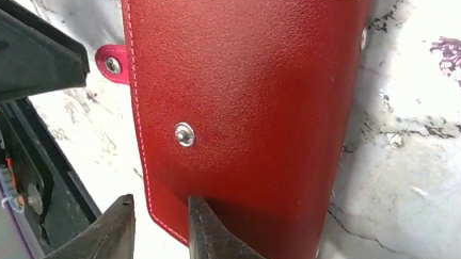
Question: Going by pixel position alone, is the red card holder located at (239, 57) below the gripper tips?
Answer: no

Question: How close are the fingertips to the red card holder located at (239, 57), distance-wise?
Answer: 6.0 centimetres

